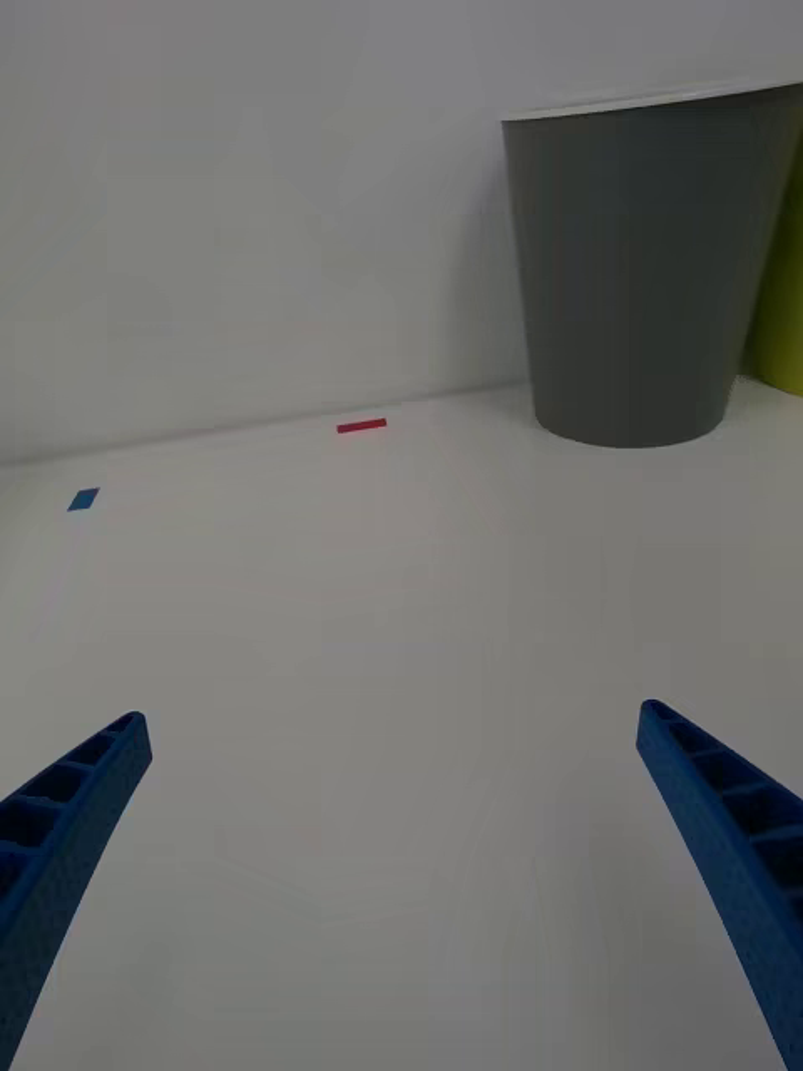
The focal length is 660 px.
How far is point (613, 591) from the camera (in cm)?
36.9
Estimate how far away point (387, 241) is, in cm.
56.8
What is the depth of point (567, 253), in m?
0.448
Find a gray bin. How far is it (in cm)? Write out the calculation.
Position in the image: (639, 265)
Edge pixels: (652, 105), (687, 439)
Apparent size = √((687 - 652)² + (439 - 105)²) = 336 px
Actual size ≈ 23.3 cm
Depth = focal length × actual size / apparent size = 660 × 23.3 / 336 = 45.8 cm
